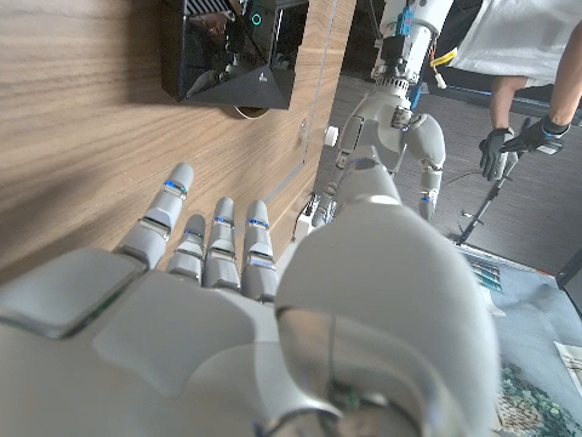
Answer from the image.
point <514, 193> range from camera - 173.3 centimetres.
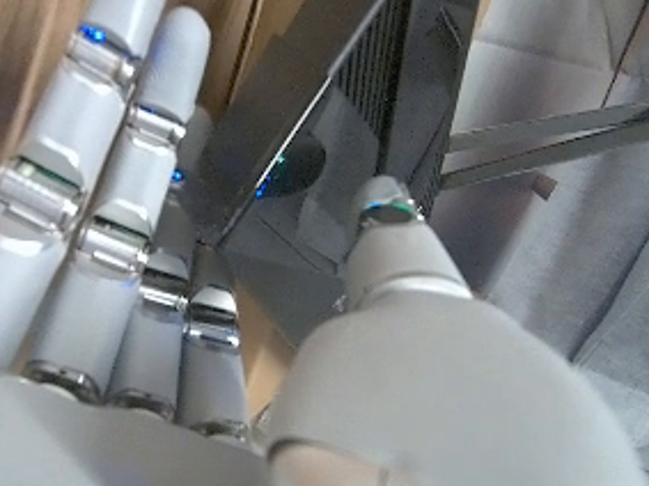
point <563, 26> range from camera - 55.9 centimetres.
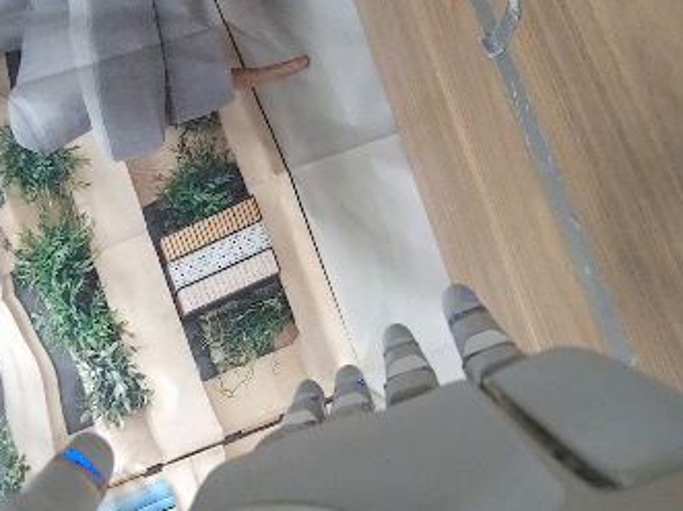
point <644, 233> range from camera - 21.4 centimetres.
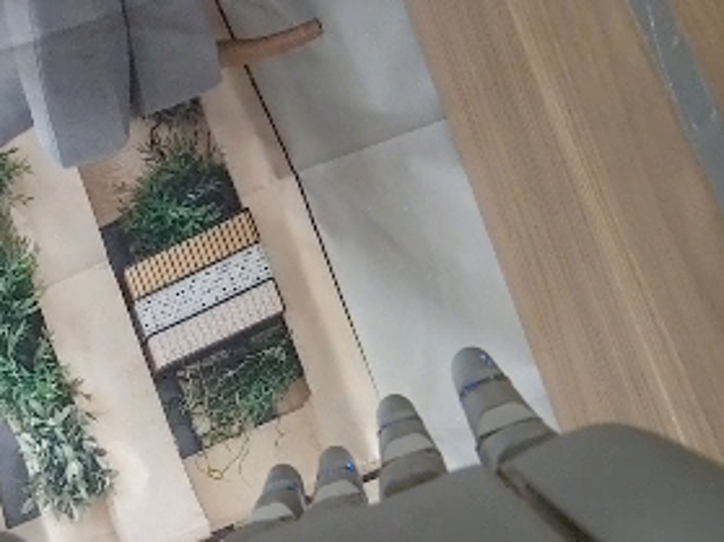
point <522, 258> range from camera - 45.6 centimetres.
